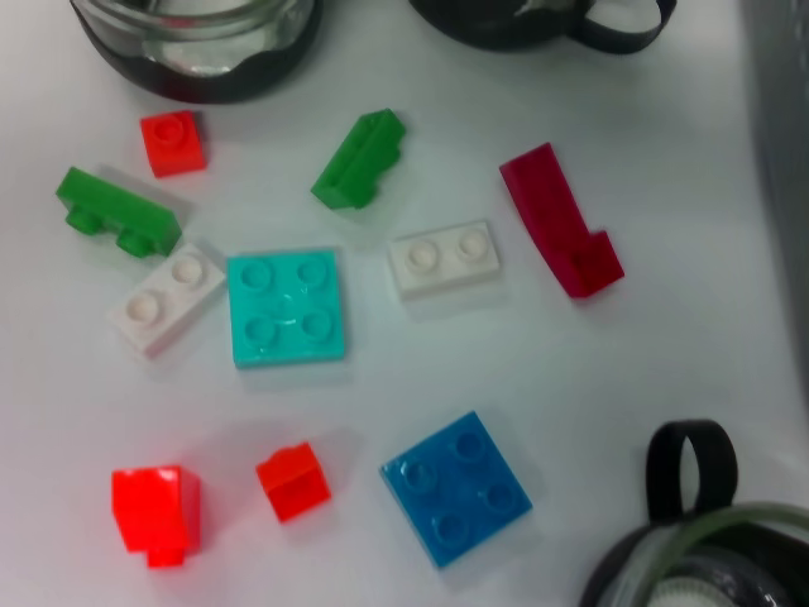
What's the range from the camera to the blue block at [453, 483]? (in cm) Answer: Around 21.3 cm.
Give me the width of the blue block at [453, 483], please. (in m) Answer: Around 0.031 m.
